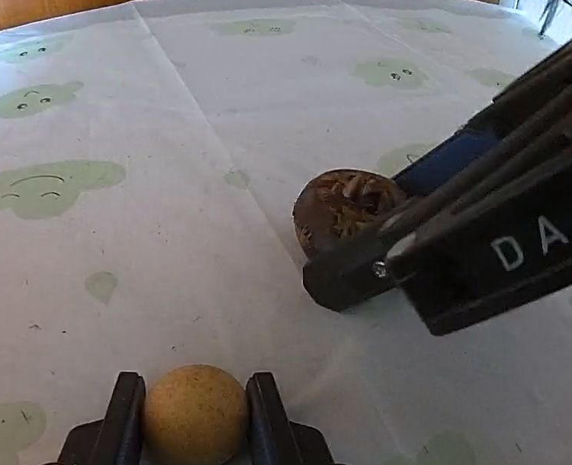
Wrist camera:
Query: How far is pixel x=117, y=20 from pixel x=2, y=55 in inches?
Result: 4.0 inches
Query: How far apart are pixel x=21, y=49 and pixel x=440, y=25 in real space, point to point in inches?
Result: 15.8 inches
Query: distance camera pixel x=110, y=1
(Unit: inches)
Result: 16.1 inches
